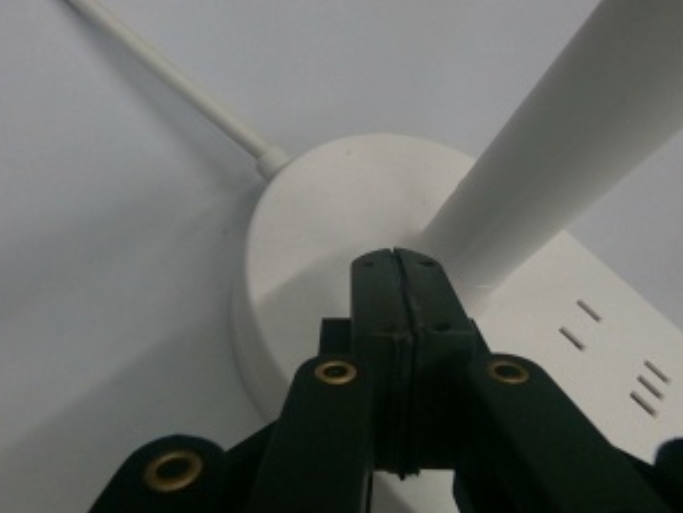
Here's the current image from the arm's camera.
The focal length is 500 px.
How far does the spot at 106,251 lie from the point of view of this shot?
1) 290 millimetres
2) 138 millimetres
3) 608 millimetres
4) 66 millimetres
2
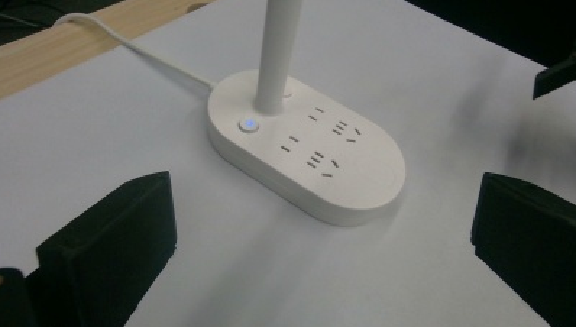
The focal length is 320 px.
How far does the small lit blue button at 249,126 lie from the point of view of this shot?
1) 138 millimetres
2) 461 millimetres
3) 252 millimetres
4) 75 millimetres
3
